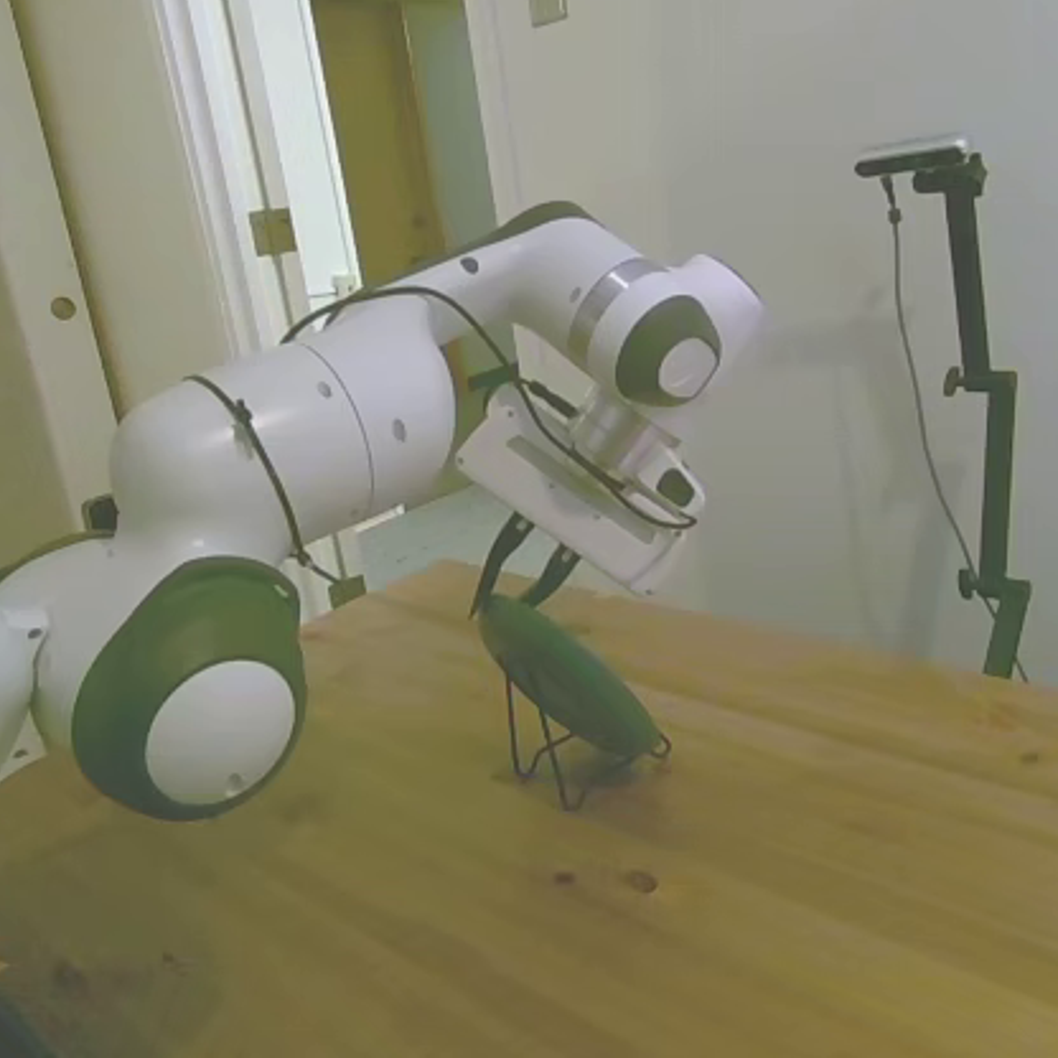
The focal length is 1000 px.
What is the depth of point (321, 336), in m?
0.551
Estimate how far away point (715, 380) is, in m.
0.779
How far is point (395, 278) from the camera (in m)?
0.653
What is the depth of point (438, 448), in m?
0.559
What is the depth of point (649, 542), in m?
0.814
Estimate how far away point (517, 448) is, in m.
0.808
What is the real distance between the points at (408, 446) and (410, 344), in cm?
6.3
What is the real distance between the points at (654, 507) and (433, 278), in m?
0.260
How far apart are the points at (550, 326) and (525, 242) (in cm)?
6.3
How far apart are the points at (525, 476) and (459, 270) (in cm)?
19.6
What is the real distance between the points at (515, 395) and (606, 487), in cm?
10.6
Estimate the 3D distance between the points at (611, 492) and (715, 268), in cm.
19.5
